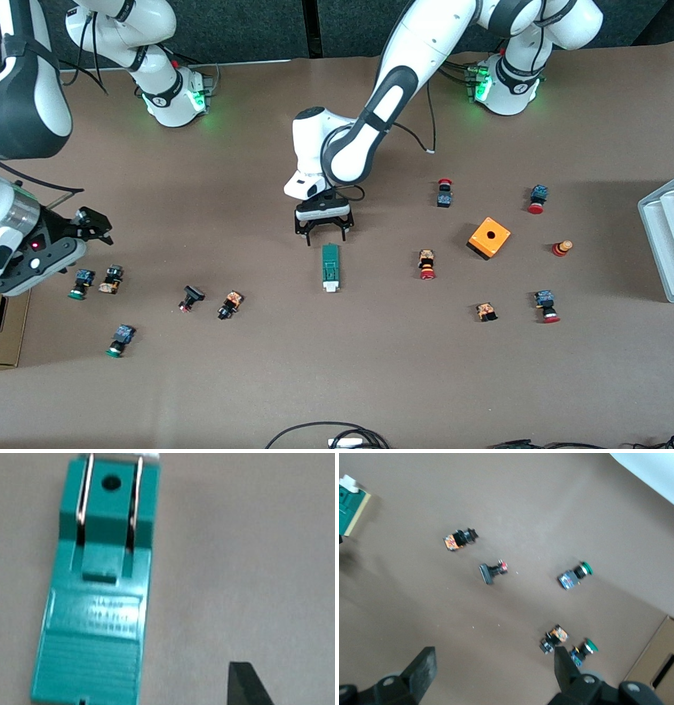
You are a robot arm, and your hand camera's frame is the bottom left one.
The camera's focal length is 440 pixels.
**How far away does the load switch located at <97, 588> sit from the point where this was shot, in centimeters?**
18.9 centimeters

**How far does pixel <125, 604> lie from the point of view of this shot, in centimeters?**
18.8 centimeters

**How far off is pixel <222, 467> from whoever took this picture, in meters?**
0.254 meters

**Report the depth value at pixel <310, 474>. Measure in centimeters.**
25.8 centimeters

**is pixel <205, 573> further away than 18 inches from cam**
No

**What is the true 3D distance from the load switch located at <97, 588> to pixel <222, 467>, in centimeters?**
11.3 centimeters

